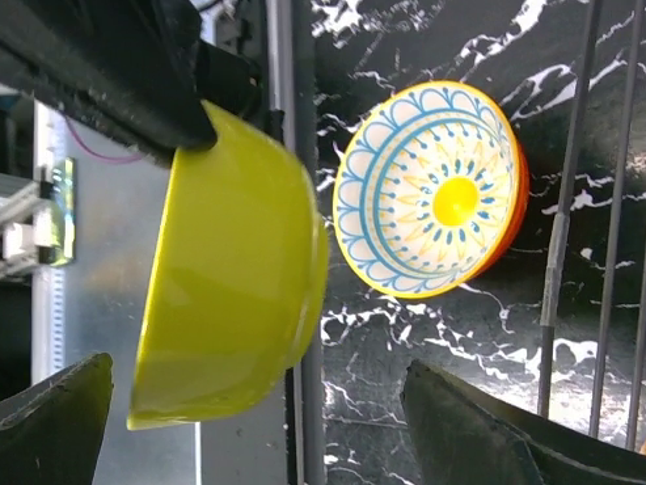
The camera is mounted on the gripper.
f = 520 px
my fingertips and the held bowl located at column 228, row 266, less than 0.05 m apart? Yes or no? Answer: Yes.
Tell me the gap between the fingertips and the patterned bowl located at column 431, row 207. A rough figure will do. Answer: 0.23 m.
